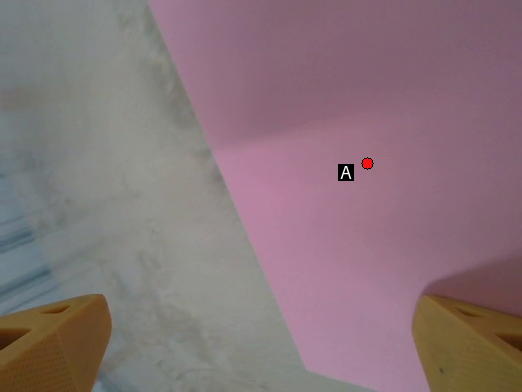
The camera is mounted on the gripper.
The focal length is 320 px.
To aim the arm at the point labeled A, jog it 0.029 metres to the right and 0.040 metres up.
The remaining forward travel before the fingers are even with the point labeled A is 0.014 metres.
